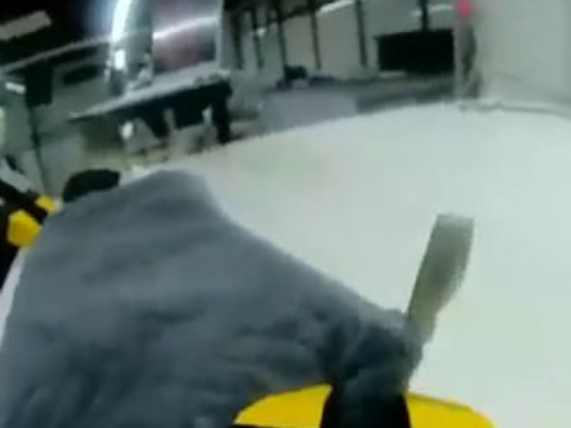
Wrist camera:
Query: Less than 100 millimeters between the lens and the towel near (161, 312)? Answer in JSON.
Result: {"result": false}
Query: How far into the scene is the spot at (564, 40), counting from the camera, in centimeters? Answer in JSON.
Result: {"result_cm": 187.9}
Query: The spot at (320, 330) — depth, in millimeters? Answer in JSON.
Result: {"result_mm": 127}
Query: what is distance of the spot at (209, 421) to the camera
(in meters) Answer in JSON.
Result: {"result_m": 0.100}
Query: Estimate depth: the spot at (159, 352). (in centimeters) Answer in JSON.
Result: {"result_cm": 12.9}
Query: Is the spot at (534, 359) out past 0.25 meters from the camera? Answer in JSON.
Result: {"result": false}
